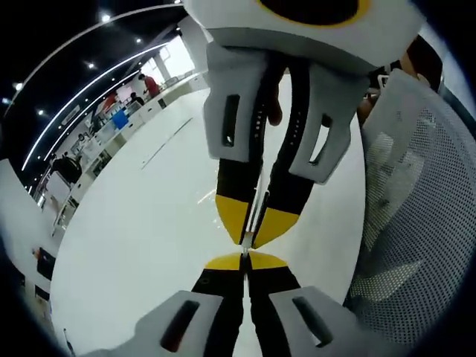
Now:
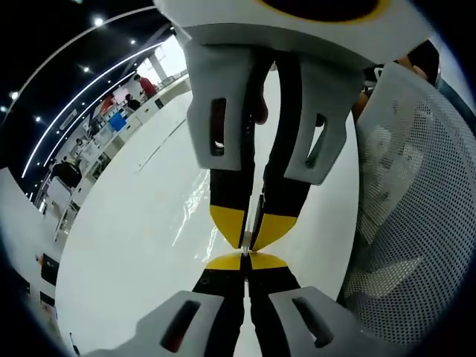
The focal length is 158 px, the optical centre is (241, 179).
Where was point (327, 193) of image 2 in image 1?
[332, 196]
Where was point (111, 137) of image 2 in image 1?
[113, 135]
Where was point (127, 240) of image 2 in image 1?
[126, 237]
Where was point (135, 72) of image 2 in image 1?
[139, 71]
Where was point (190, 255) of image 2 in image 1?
[192, 254]
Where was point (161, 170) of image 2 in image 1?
[164, 169]
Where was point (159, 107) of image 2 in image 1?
[162, 107]
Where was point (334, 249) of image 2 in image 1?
[338, 251]
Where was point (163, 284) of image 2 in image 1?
[162, 283]
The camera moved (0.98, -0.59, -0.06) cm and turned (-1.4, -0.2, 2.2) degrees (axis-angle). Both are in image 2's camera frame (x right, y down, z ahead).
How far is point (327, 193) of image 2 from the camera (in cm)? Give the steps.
Same point in image 1: (332, 196)
Lens distortion: too large to triangulate
Estimated depth ~ 19.8 cm
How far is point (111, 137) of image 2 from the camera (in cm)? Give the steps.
Same point in image 1: (113, 135)
Lens distortion: too large to triangulate
Estimated depth ~ 170.0 cm
